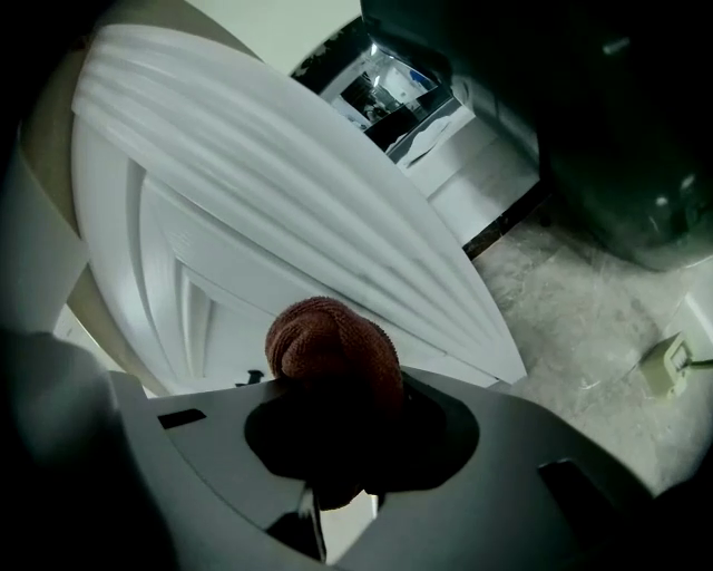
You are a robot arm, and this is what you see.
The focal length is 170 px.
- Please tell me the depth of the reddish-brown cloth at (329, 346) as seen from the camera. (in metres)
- Close to 0.08 metres.
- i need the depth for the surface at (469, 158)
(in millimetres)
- About 392 millimetres from the camera.
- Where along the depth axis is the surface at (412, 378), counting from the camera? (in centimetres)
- Depth: 8 centimetres.
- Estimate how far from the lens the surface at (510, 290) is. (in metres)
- The depth is 0.45 metres.
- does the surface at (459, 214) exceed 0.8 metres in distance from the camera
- No.
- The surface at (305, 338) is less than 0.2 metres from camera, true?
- Yes.
